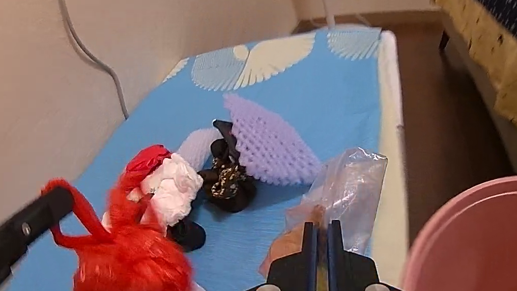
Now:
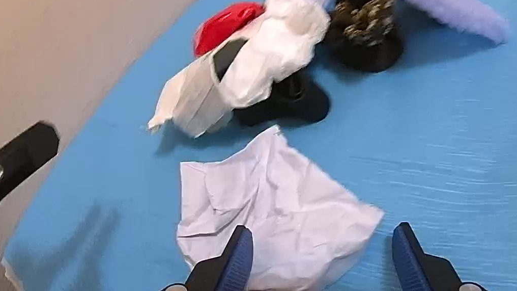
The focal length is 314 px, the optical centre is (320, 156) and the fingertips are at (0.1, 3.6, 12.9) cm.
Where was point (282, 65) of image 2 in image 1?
[172, 216]
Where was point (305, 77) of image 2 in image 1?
[188, 221]
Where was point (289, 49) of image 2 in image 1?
[177, 204]
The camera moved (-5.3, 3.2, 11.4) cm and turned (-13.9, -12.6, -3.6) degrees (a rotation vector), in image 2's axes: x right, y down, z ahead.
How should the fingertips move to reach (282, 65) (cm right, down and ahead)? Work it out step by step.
In image 1: (172, 216)
Lens distortion: too large to triangulate
Depth by eye: about 16.8 cm
Right of the camera: about -2.1 cm
Down from the camera: about -5.1 cm
Offset = (right, down, depth) - fingertips = (-2.1, -5.1, 16.8) - (0.1, 3.6, 12.9) = (-2.2, -8.7, 3.9) cm
Between the fingers? no
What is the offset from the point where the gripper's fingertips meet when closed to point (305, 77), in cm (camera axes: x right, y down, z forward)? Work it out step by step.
In image 1: (188, 221)
Lens distortion: too large to triangulate
Depth by eye: about 17.3 cm
Right of the camera: about -0.9 cm
Down from the camera: about -4.5 cm
Offset = (right, down, depth) - fingertips = (-0.9, -4.5, 17.3) - (0.1, 3.6, 12.9) = (-1.0, -8.1, 4.4) cm
Between the fingers? no
